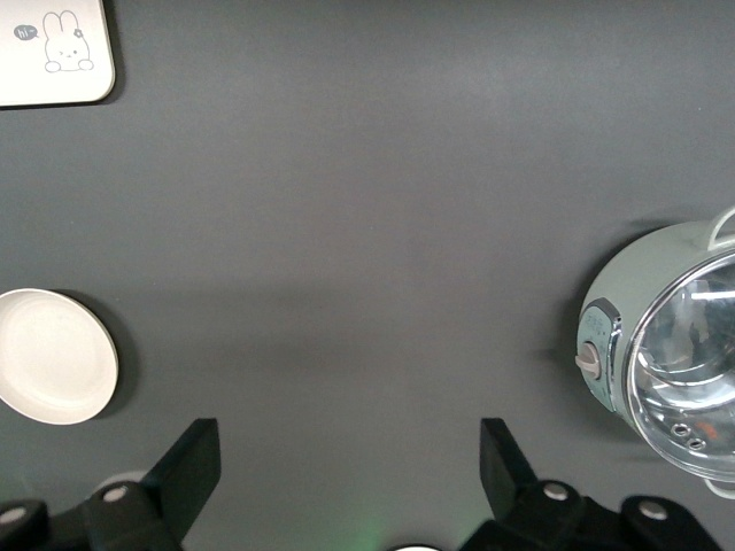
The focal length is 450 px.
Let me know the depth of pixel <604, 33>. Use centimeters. 46.4 centimeters
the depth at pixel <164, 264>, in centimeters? 57.2 centimeters
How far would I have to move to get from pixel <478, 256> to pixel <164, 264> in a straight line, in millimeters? 398 millimeters
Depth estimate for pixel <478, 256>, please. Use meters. 0.537 meters
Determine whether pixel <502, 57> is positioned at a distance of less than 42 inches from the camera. Yes
